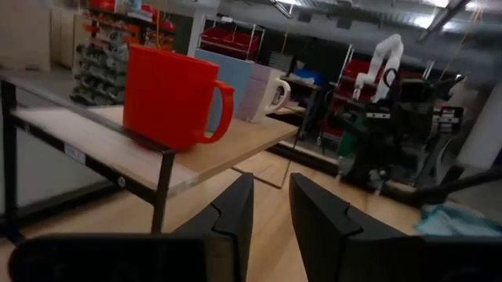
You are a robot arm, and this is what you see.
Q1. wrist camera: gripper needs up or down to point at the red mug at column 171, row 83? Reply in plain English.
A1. Up, as the camera sees it.

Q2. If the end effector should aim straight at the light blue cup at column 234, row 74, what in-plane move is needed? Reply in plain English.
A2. Roughly 37 millimeters to the left and 27 millimeters up.

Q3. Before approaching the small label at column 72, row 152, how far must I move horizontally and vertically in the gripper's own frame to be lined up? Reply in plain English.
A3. Aligning the claw with the small label at column 72, row 152 in the gripper frame takes 164 millimeters to the left and 24 millimeters down.

